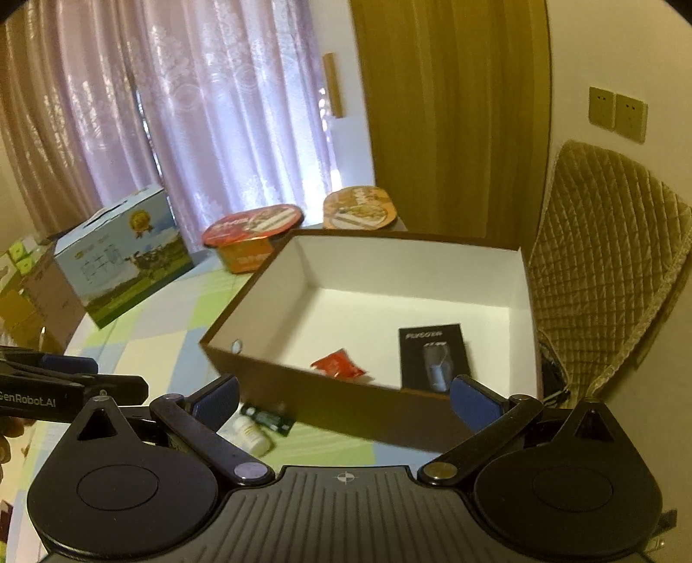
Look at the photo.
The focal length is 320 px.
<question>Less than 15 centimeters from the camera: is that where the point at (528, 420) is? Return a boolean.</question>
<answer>True</answer>
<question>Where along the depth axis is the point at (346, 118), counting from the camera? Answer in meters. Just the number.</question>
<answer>0.856</answer>
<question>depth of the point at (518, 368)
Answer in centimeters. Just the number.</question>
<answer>32.1</answer>
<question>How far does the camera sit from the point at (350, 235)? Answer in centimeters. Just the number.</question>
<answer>45.9</answer>
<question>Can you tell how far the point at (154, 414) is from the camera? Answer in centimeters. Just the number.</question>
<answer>7.5</answer>
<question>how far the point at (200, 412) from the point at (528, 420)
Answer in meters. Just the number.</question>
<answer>0.099</answer>
